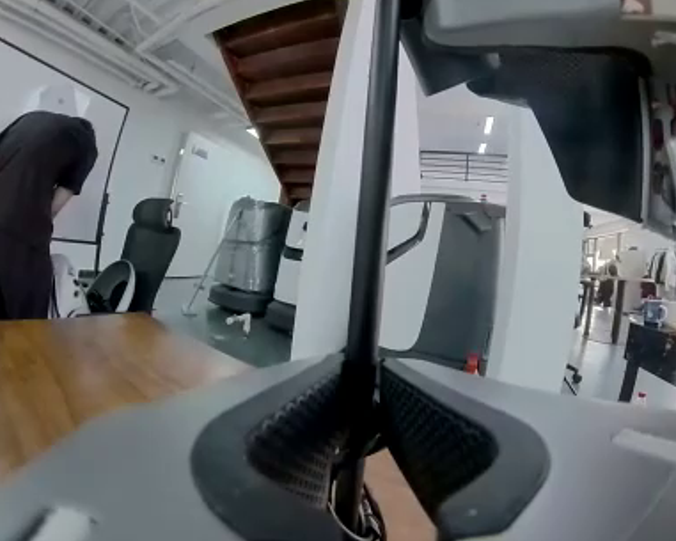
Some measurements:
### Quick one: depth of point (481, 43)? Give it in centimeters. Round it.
It's about 7 centimeters away.

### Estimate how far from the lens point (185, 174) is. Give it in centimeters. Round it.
Looks like 343 centimeters.

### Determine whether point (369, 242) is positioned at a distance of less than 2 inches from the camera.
no

